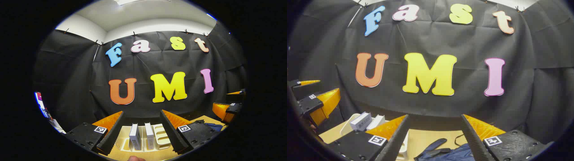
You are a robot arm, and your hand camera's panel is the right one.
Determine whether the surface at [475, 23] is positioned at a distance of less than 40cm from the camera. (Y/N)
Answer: N
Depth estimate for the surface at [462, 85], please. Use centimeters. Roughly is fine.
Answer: 67cm
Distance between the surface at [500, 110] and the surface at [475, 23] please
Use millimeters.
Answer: 769mm
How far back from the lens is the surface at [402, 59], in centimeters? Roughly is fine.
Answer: 71cm
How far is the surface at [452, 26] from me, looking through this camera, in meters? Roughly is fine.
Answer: 0.62m
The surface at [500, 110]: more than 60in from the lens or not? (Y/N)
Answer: N
